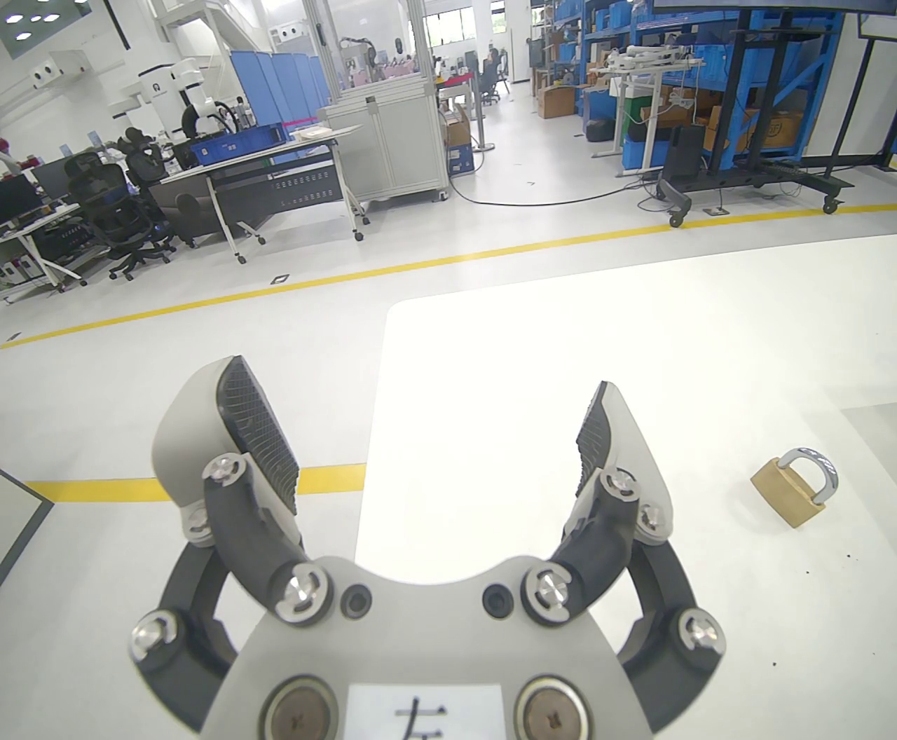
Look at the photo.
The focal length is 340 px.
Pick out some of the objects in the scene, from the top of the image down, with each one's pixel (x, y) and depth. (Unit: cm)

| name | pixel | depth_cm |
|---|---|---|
| blue plastic bin | [619, 12] | 303.6 |
| blue plastic bin | [601, 23] | 368.9 |
| blue plastic bin | [566, 50] | 478.4 |
| blue partition panel | [301, 63] | 588.3 |
| black office chair | [488, 82] | 589.4 |
| blue partition panel | [260, 97] | 525.9 |
| cardboard box | [553, 101] | 478.8 |
| cardboard box | [457, 132] | 329.8 |
| blue plastic bin | [256, 139] | 231.0 |
| blue plastic bin | [633, 153] | 263.2 |
| blue plastic bin | [460, 157] | 345.9 |
| black rolling stand | [755, 171] | 193.1 |
| black office chair | [120, 219] | 314.1 |
| brass padlock | [782, 488] | 23.3 |

